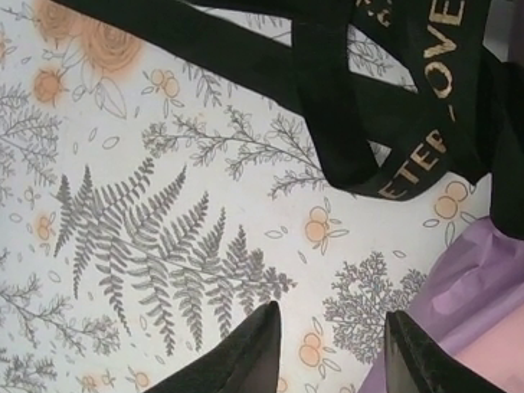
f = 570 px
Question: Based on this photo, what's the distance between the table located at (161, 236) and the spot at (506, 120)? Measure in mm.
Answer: Approximately 201 millimeters

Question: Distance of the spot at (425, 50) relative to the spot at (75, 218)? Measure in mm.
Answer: Approximately 236 millimeters

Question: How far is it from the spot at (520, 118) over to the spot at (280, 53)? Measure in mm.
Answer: Approximately 137 millimeters

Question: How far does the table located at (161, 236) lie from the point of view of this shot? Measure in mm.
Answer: Approximately 307 millimeters

